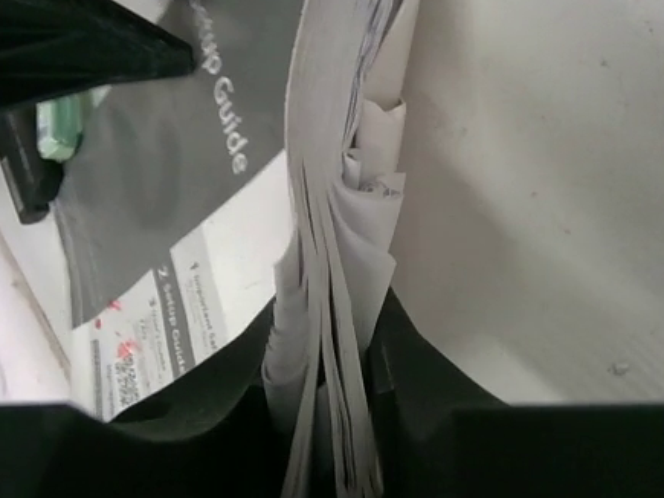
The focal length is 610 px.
depth reading for point (594, 43):
5.0 inches
estimated depth of point (454, 64):
6.0 inches
point (525, 258) depth value:
5.8 inches
depth to point (196, 23):
8.4 inches
point (446, 23) depth estimate:
6.0 inches
